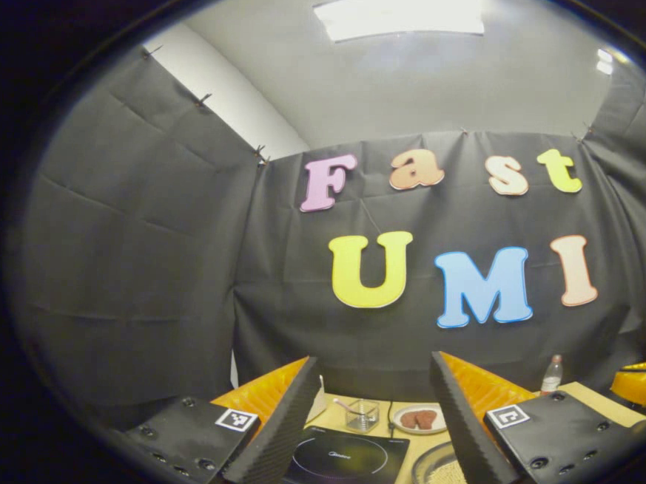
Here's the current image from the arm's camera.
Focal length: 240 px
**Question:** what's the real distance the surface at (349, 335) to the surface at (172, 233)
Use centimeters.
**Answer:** Around 90 centimeters, point to point.

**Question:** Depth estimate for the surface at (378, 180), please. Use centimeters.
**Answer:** Around 110 centimeters.

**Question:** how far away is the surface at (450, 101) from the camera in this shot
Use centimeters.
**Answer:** Around 193 centimeters.

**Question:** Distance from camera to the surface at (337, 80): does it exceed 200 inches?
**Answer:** No

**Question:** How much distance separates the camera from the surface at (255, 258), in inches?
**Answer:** I'd say 47 inches.

